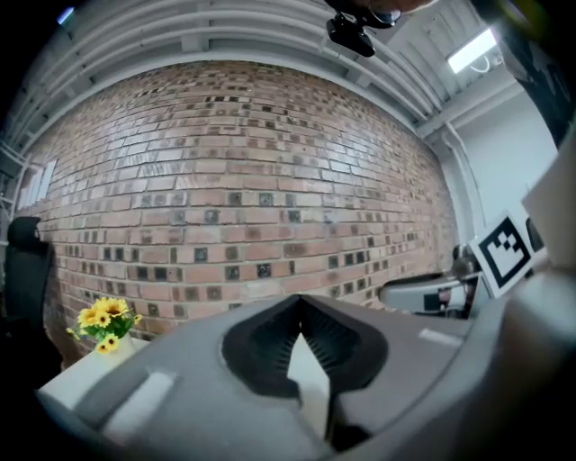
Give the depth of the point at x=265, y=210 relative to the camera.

about 437 millimeters

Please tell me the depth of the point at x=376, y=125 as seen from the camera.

about 793 millimeters

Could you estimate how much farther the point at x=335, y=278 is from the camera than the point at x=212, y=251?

about 109 millimeters

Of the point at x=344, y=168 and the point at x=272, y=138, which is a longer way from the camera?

the point at x=344, y=168

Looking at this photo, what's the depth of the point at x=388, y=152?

about 758 millimeters

